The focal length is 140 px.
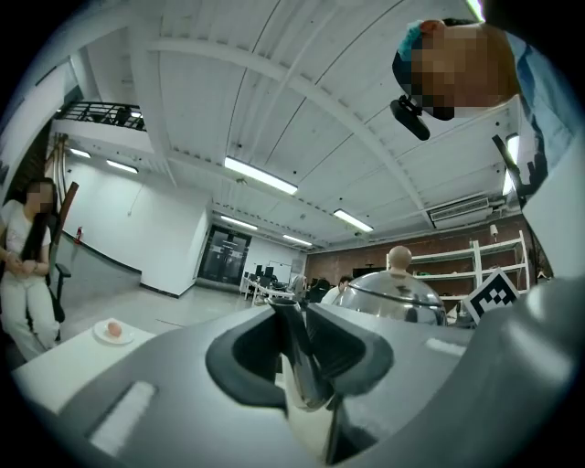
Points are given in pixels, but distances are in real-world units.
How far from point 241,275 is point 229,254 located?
0.838 metres

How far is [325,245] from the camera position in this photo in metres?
5.267

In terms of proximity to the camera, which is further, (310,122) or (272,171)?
(272,171)

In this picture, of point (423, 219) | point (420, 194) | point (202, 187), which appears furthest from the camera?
point (202, 187)

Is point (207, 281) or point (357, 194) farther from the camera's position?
point (207, 281)

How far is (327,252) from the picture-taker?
5.497m

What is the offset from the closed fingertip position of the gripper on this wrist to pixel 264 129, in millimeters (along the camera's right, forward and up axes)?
(-407, 1459, 1492)

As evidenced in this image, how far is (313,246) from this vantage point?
526.9 centimetres

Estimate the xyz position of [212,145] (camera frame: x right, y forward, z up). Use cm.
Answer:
(-138.5, 190.3, 153.8)

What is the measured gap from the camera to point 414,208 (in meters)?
2.416

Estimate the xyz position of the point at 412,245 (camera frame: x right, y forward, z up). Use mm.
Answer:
(3108, 2997, -238)

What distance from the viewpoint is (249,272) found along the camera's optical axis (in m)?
4.384

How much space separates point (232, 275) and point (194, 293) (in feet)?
4.561

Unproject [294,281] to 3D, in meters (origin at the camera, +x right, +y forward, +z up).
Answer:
(0.012, 3.898, -1.323)

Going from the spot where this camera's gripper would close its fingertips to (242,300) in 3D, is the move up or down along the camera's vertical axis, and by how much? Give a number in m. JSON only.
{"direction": "down", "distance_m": 1.947}

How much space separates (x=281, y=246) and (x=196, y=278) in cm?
316.3

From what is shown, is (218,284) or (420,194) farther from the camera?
(218,284)

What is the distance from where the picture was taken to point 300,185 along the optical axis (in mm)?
2646

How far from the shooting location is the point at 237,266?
4.516 meters

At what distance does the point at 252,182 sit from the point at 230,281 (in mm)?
3420

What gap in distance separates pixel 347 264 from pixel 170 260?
5.191 m

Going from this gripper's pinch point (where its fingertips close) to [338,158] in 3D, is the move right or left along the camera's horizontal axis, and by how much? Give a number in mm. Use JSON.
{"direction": "right", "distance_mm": 647}

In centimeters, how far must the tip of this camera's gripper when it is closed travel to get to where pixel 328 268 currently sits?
535.9

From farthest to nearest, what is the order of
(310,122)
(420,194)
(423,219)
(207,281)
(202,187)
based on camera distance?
(207,281) → (202,187) → (423,219) → (420,194) → (310,122)

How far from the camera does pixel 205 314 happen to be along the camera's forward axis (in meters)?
2.289

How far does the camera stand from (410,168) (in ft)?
5.281

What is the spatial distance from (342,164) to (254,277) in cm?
383.3
